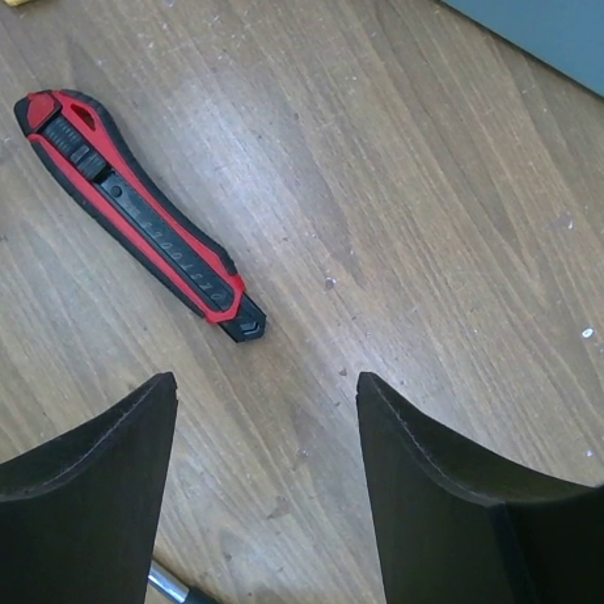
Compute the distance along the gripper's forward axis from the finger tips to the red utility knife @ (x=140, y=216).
about 11.8 centimetres
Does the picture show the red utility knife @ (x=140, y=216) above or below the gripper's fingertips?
above
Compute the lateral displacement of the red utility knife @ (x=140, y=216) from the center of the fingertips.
left by 6.4 centimetres
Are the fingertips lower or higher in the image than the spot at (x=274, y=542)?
higher
